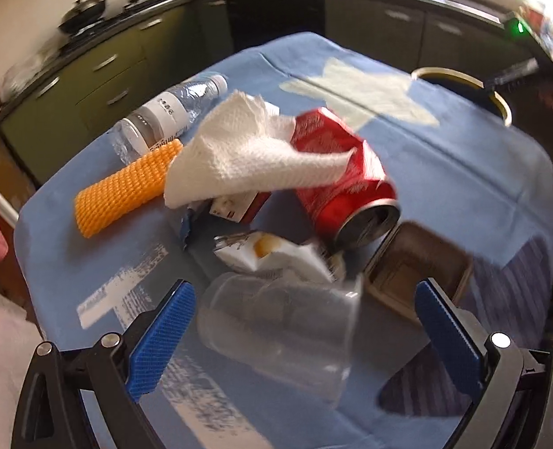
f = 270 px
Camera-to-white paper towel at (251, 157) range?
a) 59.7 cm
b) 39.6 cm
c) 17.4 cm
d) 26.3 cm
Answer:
c
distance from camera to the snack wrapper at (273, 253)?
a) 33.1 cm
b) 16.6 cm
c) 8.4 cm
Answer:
b
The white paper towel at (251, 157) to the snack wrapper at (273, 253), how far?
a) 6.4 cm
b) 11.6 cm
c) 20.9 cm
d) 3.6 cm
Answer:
a
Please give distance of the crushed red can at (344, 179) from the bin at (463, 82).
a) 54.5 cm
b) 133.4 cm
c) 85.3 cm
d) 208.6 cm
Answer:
a
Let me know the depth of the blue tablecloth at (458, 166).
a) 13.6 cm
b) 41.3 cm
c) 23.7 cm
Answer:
c
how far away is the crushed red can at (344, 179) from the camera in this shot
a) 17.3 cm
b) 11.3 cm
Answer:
a
